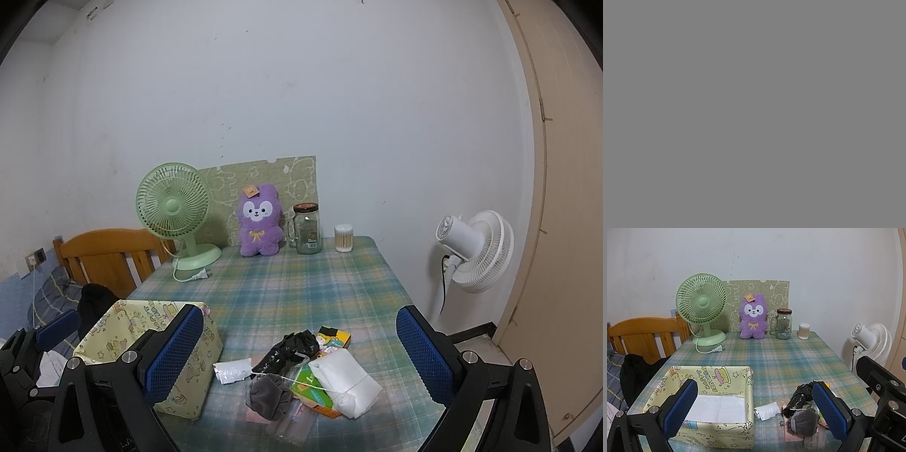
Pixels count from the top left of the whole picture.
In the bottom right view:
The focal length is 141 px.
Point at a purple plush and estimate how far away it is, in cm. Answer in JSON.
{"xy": [752, 319], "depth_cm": 65.6}
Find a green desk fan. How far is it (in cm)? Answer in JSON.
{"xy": [702, 309], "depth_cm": 51.7}
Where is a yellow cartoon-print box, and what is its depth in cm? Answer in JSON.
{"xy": [711, 399], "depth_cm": 31.6}
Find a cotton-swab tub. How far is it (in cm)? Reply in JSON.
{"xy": [804, 331], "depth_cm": 65.9}
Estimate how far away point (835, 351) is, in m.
0.850
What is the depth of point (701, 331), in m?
0.716
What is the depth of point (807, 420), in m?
0.209
